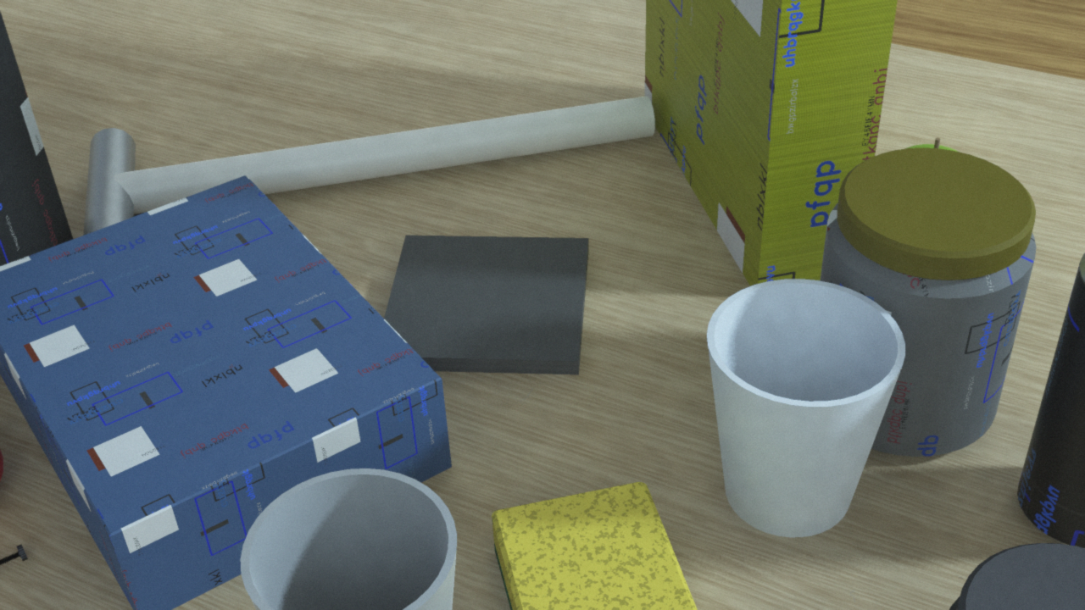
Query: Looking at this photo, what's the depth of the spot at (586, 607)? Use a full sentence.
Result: The distance from the camera to the spot at (586, 607) comes out to 524 mm.
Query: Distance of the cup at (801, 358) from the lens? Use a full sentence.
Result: The camera is separated from the cup at (801, 358) by 592 mm.
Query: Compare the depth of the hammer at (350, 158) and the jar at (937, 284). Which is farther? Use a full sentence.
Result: Seen from the camera, of the hammer at (350, 158) and the jar at (937, 284) the further one is the hammer.
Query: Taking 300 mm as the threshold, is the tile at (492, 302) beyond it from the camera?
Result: Yes.
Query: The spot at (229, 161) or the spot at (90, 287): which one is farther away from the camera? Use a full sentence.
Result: Seen from the camera, of the spot at (229, 161) and the spot at (90, 287) the further one is the spot at (229, 161).
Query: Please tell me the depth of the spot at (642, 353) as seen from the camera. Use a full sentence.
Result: Judging by eye, the spot at (642, 353) is 676 mm from the camera.
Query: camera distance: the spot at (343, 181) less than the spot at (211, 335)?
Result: No.
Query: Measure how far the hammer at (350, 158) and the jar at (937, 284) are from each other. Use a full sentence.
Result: Measured point to point, the hammer at (350, 158) and the jar at (937, 284) are 373 mm apart.
